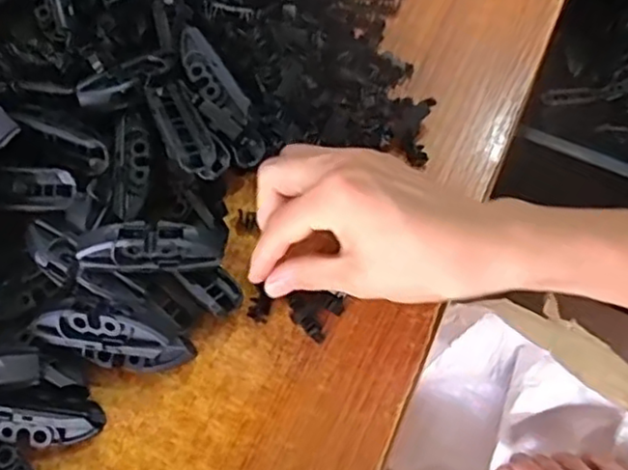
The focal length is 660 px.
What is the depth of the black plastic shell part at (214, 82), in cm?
37.1
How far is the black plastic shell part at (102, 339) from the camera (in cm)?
33.3
